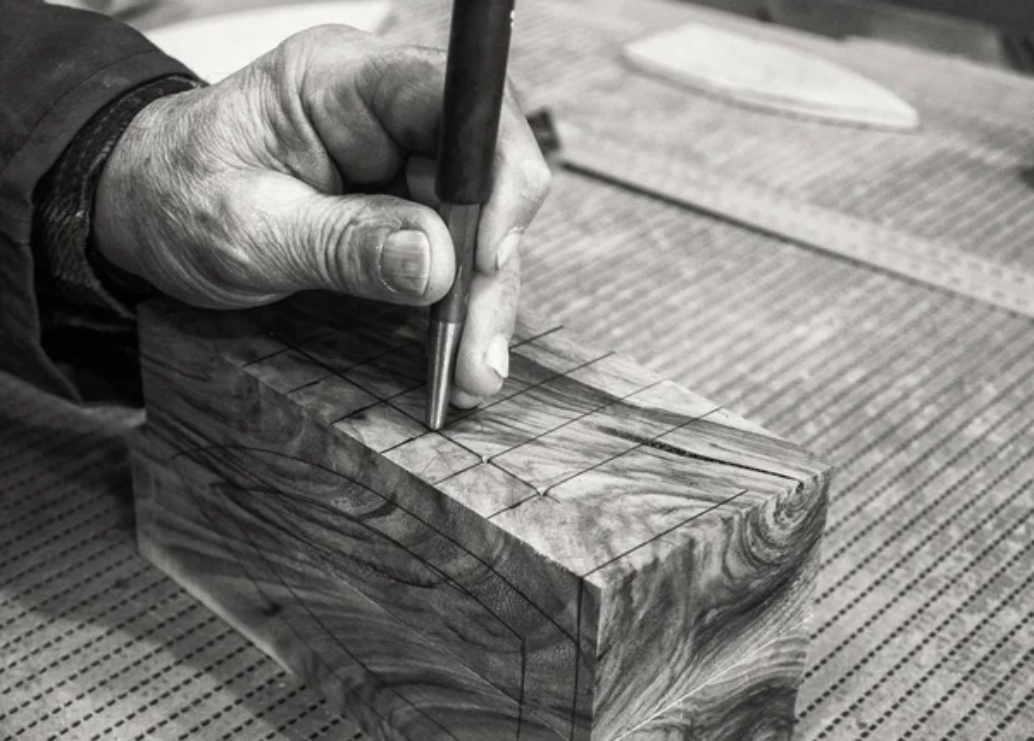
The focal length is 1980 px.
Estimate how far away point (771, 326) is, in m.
0.686
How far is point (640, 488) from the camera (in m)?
0.464
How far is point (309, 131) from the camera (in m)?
0.514
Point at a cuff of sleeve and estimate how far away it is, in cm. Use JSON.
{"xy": [71, 223], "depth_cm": 54.4}
